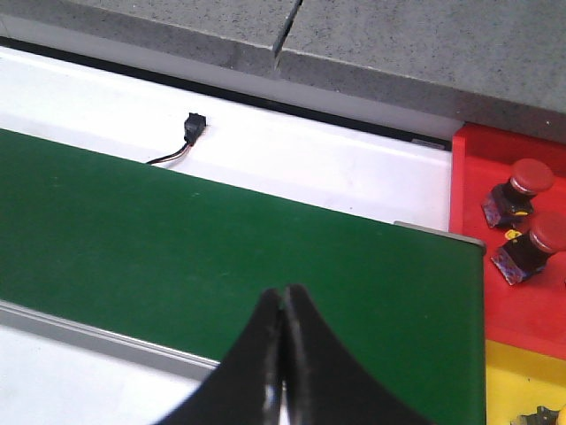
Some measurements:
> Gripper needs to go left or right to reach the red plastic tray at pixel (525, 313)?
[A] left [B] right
B
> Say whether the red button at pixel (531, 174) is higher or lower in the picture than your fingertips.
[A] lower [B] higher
B
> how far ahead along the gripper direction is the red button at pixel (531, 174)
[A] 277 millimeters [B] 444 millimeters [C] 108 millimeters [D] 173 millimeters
A
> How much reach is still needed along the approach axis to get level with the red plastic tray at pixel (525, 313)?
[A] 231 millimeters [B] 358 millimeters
A
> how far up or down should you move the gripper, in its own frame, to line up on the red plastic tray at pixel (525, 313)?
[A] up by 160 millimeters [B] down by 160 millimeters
B
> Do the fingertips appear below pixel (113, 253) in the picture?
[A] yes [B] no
A
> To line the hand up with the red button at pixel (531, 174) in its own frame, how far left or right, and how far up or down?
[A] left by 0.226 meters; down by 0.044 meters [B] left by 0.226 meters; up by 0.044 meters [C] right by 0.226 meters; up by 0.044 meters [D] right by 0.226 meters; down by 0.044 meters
D
